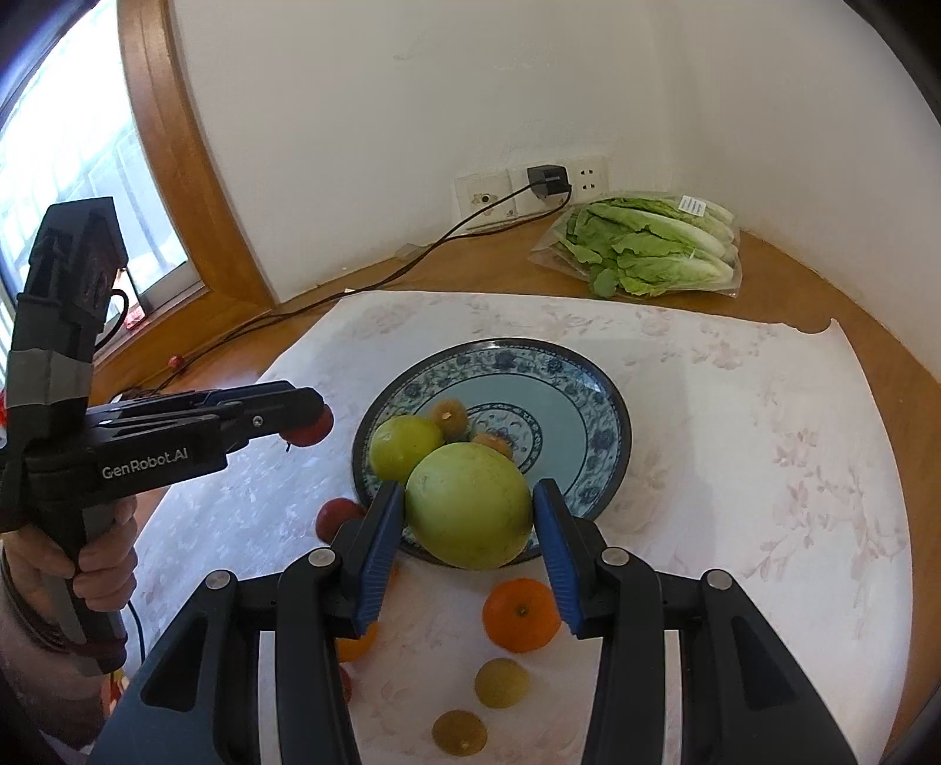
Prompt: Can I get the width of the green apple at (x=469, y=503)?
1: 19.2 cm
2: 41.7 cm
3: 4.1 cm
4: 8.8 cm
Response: 3: 4.1 cm

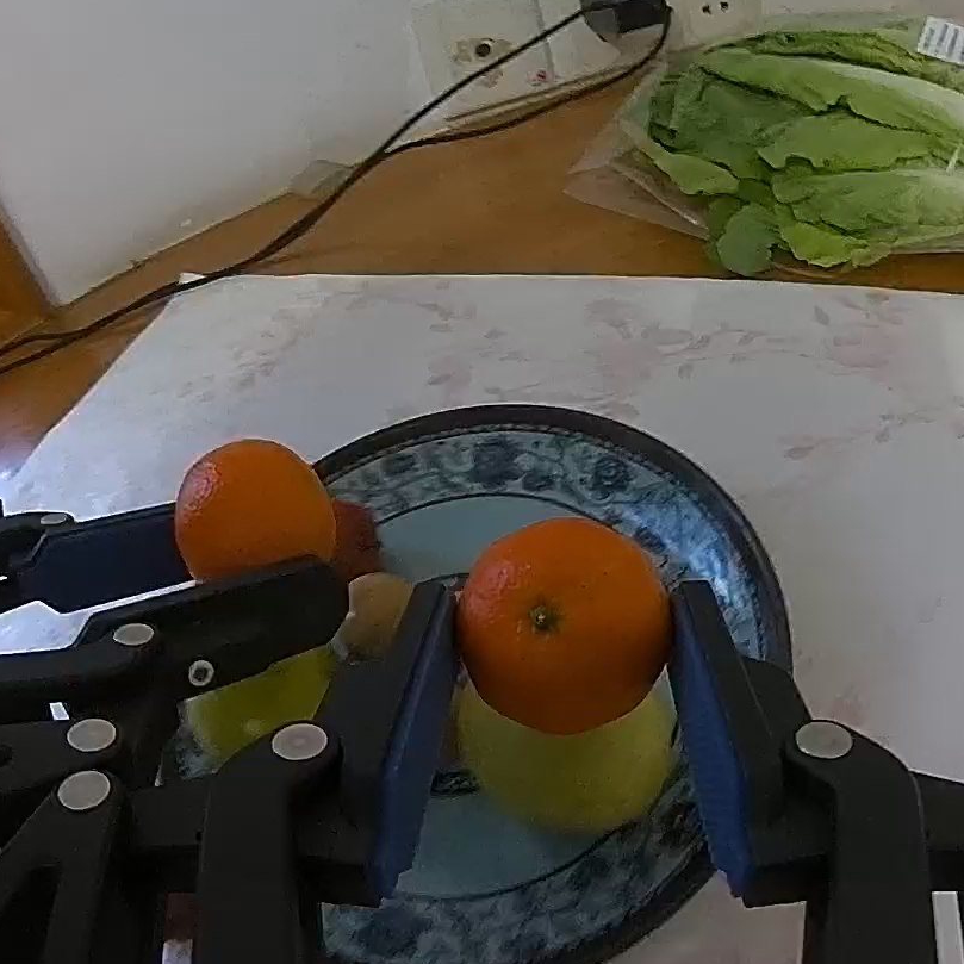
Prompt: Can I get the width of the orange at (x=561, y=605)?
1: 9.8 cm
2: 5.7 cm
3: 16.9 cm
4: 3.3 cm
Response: 4: 3.3 cm

